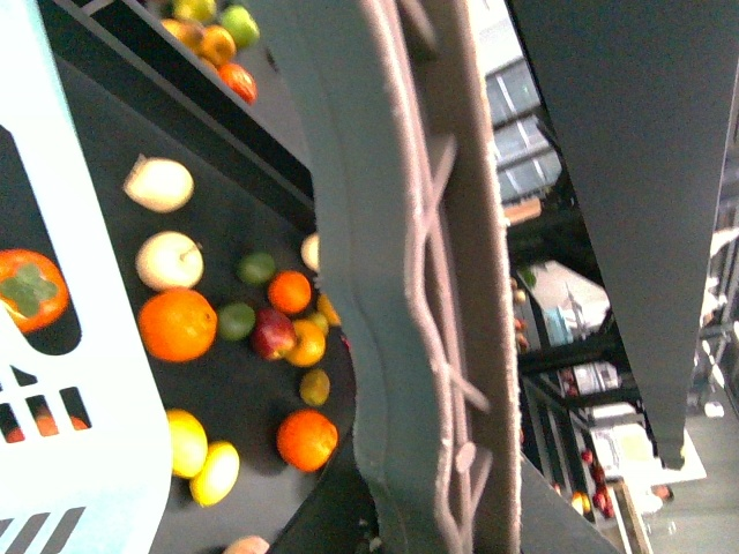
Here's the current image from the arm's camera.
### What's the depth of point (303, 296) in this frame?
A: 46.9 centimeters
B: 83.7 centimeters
B

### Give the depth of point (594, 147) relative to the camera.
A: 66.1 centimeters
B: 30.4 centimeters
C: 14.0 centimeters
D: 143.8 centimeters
B

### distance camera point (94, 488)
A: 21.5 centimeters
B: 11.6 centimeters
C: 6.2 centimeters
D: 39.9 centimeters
A

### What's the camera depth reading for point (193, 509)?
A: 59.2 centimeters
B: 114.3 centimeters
A

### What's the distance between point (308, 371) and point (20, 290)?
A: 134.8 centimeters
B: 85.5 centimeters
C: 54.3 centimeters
C

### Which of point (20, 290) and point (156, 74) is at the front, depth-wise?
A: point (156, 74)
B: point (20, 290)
B

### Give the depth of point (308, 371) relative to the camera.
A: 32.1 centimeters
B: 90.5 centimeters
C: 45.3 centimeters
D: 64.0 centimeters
B

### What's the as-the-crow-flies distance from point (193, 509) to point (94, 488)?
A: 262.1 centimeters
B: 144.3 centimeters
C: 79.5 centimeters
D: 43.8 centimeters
D

